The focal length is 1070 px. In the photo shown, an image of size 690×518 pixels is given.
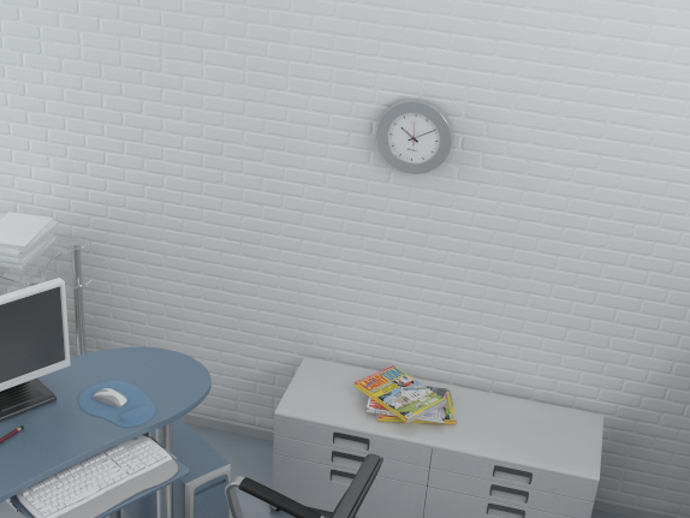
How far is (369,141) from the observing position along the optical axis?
3.99m

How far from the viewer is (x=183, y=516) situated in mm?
3826

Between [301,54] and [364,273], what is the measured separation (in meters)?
0.90

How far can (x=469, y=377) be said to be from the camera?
14.2 feet

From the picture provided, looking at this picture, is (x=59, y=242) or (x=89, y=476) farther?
(x=59, y=242)

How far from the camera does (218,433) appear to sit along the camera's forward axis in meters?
4.71

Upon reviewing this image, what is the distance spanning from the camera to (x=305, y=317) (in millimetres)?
4396

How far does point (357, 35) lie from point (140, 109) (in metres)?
0.94

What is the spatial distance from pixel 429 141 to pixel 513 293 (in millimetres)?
700

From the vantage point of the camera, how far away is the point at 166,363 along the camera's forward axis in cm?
381

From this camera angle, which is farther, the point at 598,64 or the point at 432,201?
the point at 432,201

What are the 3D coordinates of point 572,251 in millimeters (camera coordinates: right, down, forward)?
(851, -27, 3976)

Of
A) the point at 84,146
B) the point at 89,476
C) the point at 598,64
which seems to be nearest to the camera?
the point at 89,476

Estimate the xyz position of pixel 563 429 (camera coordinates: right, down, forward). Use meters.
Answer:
(0.84, 0.66, 4.08)

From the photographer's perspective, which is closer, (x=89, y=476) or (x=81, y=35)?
(x=89, y=476)

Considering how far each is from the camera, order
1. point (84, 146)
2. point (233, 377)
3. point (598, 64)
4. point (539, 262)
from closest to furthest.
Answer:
point (598, 64) < point (539, 262) < point (84, 146) < point (233, 377)

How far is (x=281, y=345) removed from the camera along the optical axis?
14.7 feet

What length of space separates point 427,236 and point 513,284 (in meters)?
0.38

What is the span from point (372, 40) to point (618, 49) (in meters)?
0.86

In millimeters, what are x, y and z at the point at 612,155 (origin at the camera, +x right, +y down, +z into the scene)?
(948, -366, 3778)

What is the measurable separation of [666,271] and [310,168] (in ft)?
4.54

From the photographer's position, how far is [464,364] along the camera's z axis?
4.31 meters

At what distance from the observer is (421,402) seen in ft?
13.4
